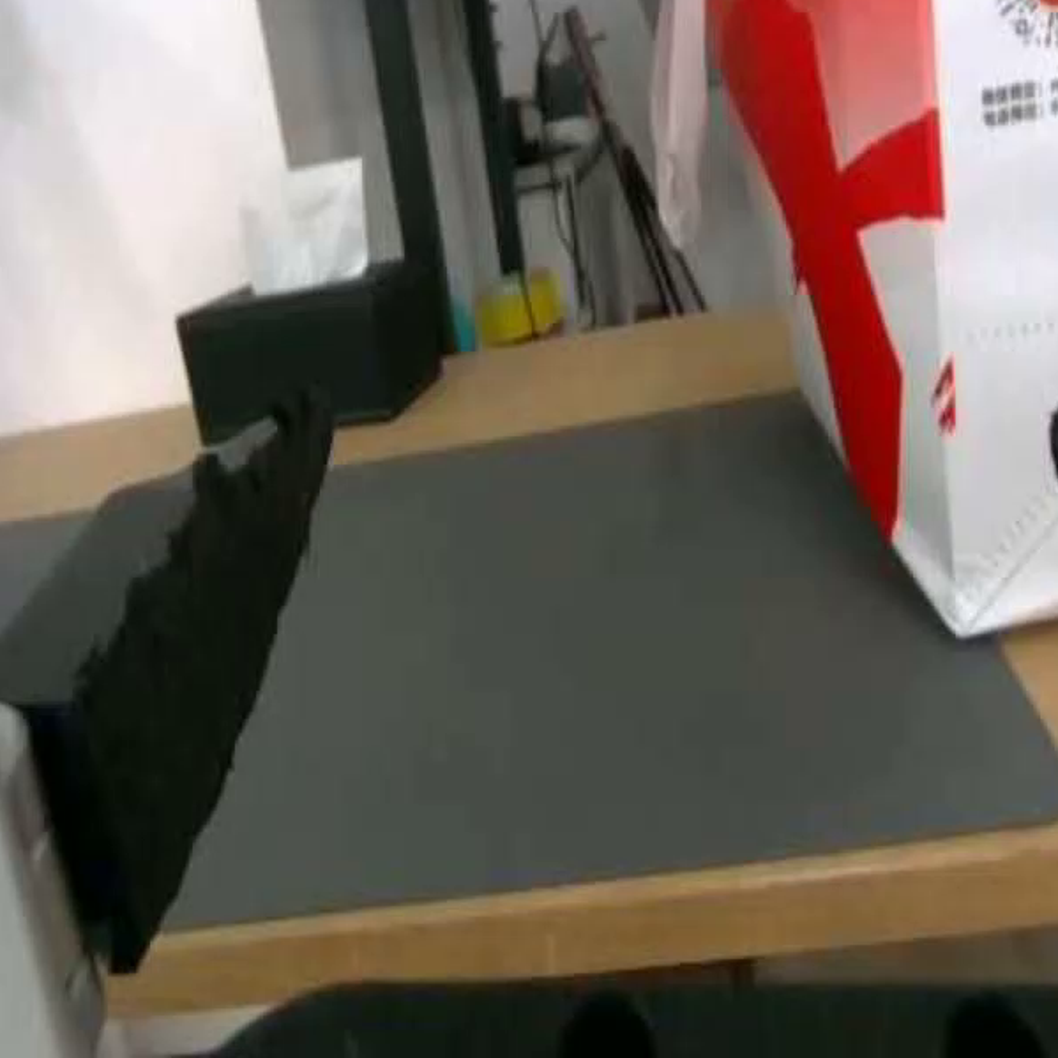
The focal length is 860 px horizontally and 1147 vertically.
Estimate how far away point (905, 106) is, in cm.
33.0
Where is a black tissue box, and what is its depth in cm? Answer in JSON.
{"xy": [361, 340], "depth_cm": 75.4}
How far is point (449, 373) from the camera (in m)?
0.87
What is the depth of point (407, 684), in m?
0.42
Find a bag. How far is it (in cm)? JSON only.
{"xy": [1042, 189], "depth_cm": 32.2}
